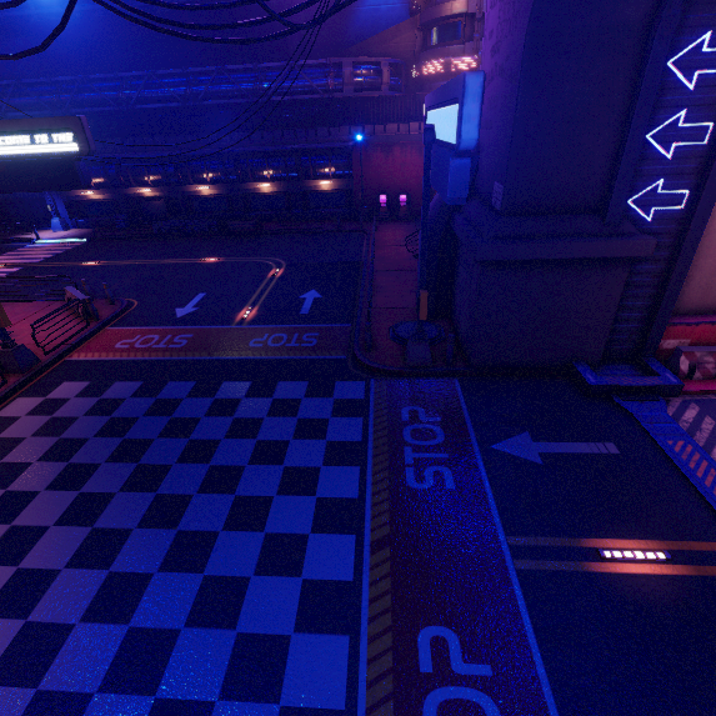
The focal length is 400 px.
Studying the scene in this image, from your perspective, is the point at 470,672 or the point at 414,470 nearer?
the point at 470,672

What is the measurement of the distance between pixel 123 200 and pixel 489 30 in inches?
1292

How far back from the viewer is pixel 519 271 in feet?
36.3

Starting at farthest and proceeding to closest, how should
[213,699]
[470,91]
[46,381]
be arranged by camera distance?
[46,381] > [213,699] > [470,91]

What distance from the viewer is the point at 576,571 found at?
23.2ft

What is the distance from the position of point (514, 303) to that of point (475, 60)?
970 inches

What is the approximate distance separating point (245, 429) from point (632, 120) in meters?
12.0

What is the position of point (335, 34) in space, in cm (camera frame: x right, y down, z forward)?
(-195, -2775, 3460)

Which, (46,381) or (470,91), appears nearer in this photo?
(470,91)

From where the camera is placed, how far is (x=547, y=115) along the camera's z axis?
9615mm

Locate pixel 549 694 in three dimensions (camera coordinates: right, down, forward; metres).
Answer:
(2.66, 4.69, 5.57)

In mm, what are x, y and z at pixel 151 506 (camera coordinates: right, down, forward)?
(-4491, 3241, 8574)

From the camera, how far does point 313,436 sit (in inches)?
409

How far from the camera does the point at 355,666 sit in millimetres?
5909

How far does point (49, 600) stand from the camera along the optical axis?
6.87 m

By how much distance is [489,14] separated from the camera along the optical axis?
11.8 metres

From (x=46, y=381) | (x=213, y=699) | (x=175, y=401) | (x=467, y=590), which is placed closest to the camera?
(x=213, y=699)

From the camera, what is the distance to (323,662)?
5961mm

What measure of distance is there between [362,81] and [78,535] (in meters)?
30.9

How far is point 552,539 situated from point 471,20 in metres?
32.7

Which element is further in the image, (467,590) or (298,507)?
(298,507)

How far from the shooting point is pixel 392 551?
24.6 ft

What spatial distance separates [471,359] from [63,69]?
4429 centimetres
